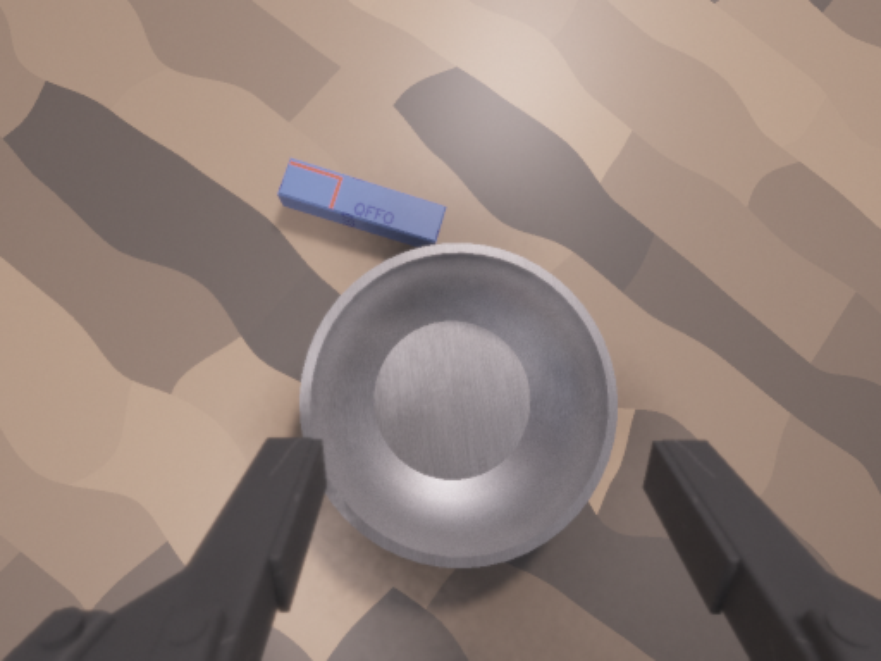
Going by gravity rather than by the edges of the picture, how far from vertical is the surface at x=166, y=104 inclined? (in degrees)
90 degrees

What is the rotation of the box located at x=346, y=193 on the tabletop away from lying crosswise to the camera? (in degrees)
16 degrees

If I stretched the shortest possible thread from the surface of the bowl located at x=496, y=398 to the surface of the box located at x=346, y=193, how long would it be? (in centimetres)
1 cm

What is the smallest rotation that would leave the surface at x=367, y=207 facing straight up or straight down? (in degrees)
0 degrees

